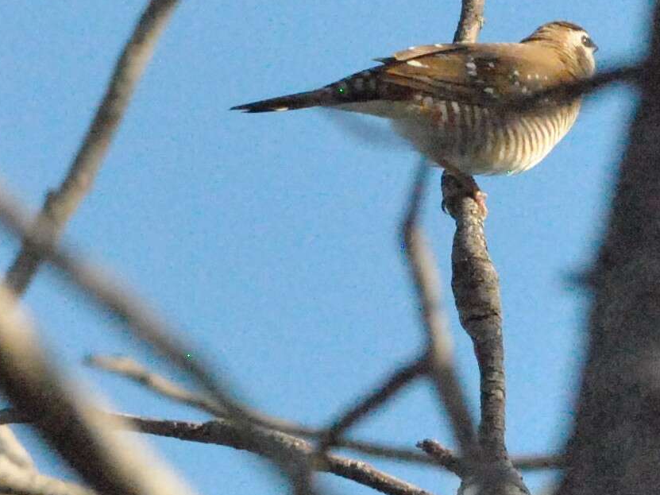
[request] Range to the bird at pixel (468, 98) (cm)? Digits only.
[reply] 51.4
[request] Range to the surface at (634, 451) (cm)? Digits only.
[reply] 23.9
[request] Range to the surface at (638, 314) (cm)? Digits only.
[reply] 24.1
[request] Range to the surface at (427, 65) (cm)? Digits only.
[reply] 52.8
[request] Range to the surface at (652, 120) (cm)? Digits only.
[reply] 24.4
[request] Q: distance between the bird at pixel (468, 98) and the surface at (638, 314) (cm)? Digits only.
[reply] 27.7
